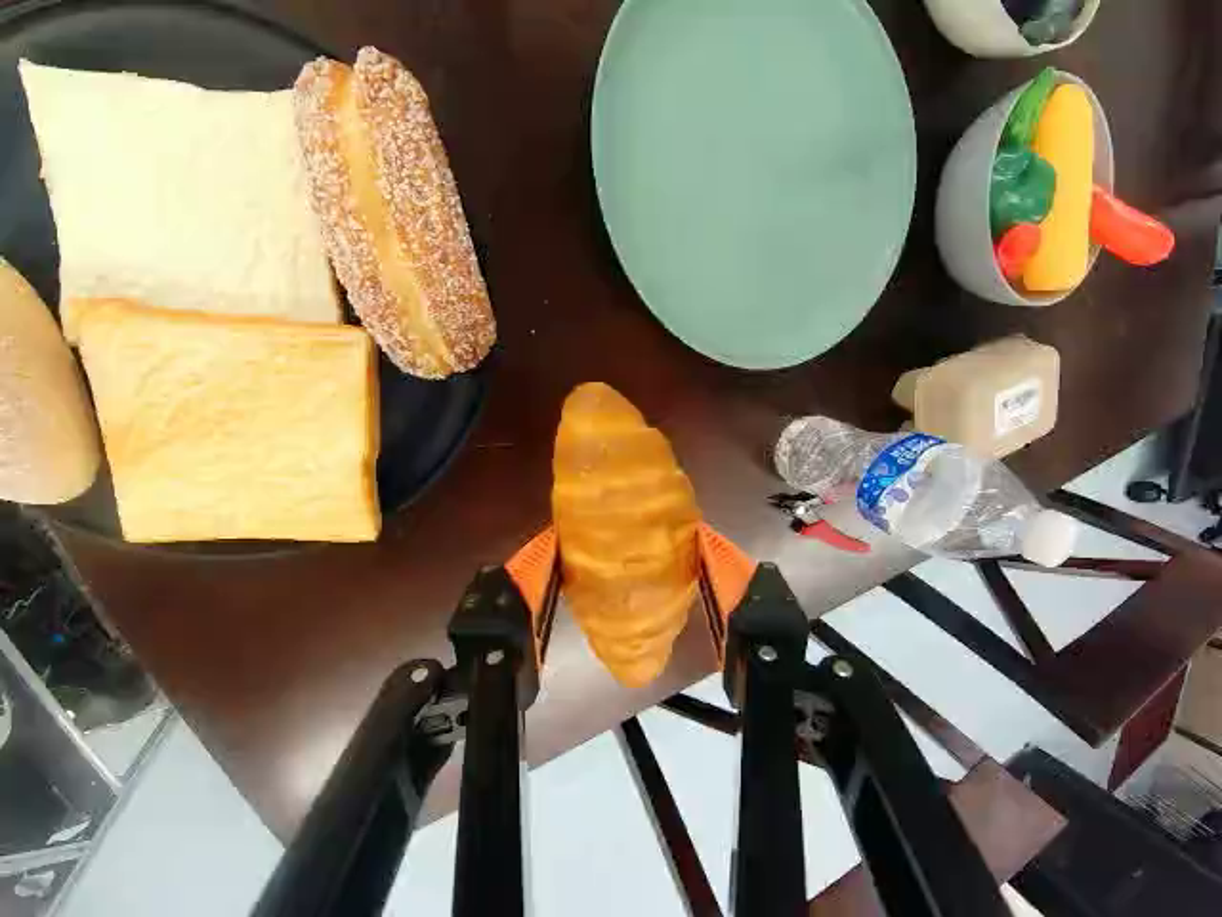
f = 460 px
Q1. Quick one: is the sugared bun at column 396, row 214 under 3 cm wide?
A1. no

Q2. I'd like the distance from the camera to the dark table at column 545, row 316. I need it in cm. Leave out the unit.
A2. 28.2

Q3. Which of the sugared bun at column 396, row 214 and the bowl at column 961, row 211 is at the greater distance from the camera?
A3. bowl

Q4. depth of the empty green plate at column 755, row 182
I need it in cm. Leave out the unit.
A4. 30.6

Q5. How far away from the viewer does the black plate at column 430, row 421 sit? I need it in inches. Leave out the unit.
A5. 10.3

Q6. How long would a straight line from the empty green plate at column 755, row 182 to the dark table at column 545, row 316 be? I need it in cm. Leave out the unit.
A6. 17.0

